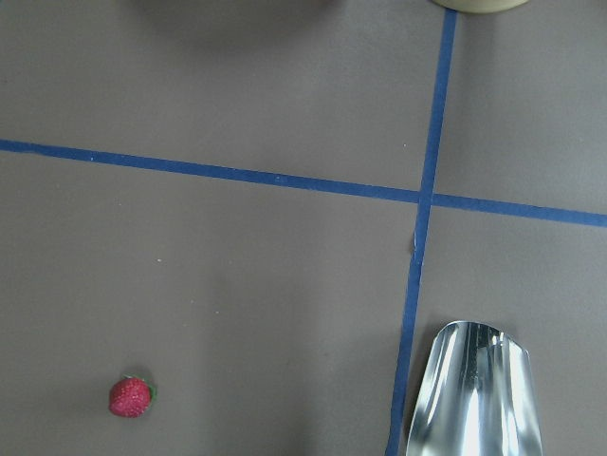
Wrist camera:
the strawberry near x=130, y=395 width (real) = 3.3 cm
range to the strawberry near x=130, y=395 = 34.6 cm
